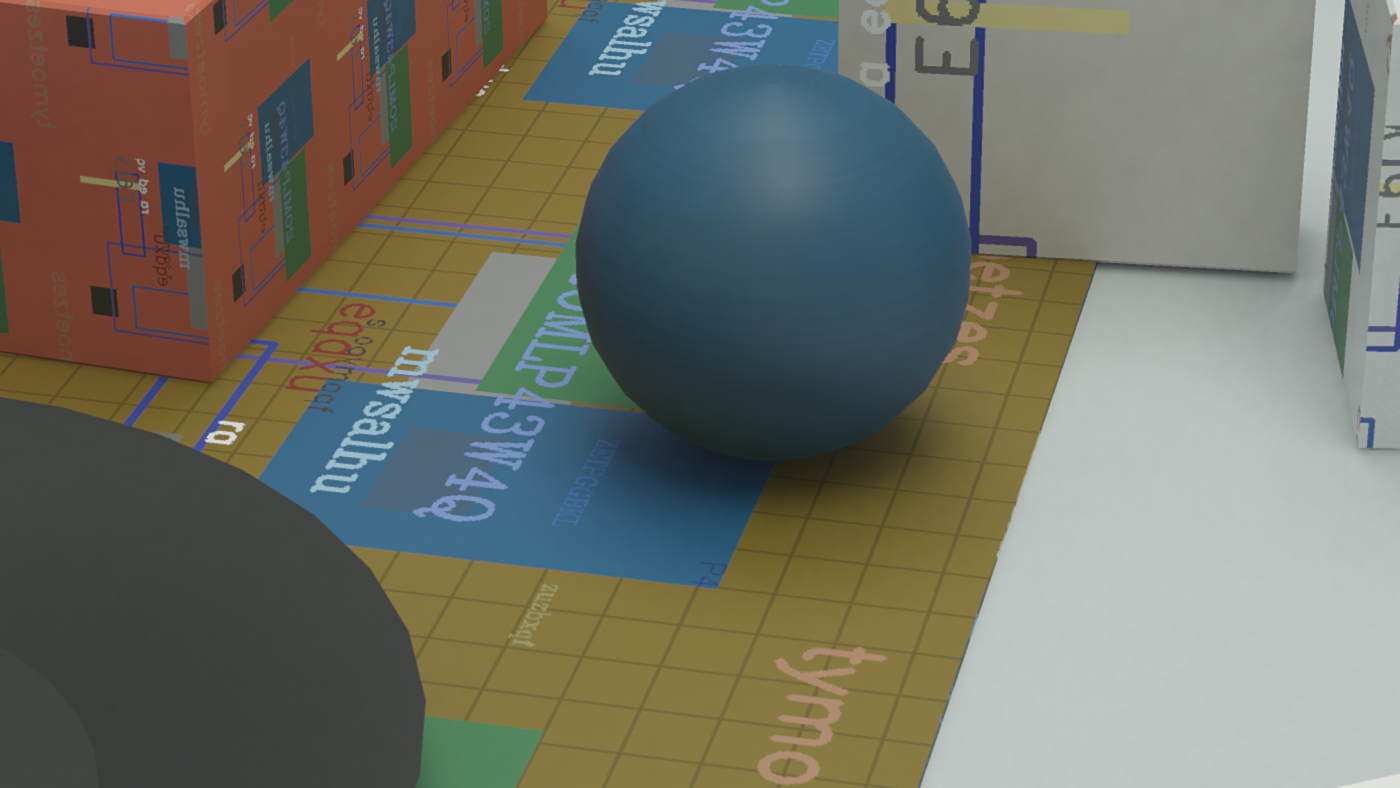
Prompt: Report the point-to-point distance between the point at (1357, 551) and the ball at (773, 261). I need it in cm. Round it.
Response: 11 centimeters.

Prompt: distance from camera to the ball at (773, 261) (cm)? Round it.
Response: 62 centimeters.

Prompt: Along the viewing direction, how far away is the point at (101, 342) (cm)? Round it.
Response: 69 centimeters.

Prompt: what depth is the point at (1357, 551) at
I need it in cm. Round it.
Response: 63 centimeters.

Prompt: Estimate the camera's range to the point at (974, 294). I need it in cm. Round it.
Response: 71 centimeters.

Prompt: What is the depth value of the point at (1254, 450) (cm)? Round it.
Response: 66 centimeters.

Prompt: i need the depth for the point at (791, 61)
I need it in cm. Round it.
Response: 81 centimeters.

